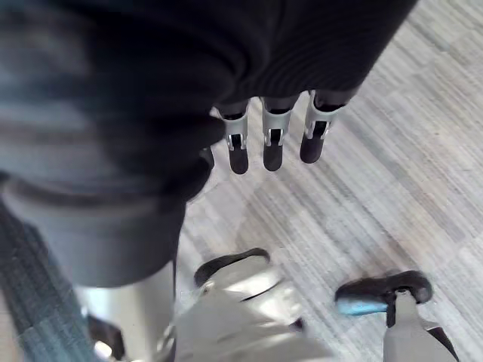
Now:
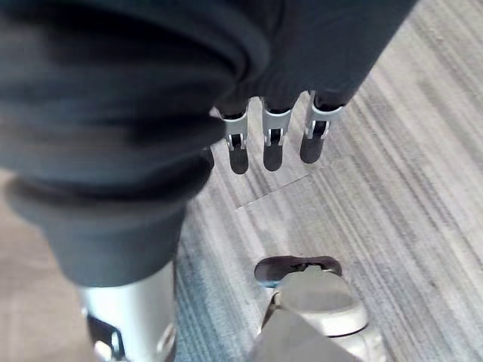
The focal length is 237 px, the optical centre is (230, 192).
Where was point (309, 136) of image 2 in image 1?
on the gripper
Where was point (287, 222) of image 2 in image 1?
[216, 226]
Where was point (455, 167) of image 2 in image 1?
[346, 146]
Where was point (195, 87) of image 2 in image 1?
on the gripper
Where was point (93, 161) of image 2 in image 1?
on the gripper
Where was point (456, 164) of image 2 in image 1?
[346, 143]
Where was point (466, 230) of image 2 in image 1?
[364, 198]
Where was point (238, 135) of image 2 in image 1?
on the gripper
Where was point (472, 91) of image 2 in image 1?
hidden
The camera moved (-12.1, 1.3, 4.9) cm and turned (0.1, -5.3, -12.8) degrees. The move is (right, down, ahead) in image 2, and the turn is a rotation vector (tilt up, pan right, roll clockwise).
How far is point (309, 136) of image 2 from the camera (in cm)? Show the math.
Match in image 1: it moves with the camera, so can't triangulate
Depth by eye ≈ 16.0 cm
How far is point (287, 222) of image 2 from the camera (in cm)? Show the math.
Match in image 1: (216, 226)
Lens distortion: small
Corrected for the turn = (216, 226) rotated by (-0.1, 5.3, 12.8) degrees = (231, 225)
Disparity in x = 231 - 287 = -56 px
Pixels from centre = 231 - 230 = 1 px
Depth = (focal length * move right - pixels from centre * move ahead) / disparity = (237 * (-12.1) - 1 * 4.9) / (-56) = (-2867.7 - 4.9) / (-56) = -2872.6 / (-56) = 51.3 cm
